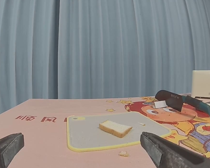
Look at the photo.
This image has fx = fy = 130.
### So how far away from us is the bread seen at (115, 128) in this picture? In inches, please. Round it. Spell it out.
twelve inches

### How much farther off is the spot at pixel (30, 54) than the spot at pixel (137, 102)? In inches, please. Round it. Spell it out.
sixteen inches

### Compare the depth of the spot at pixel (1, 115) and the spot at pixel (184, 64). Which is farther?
the spot at pixel (184, 64)

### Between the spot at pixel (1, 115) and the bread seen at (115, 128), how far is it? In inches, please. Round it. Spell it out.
sixteen inches

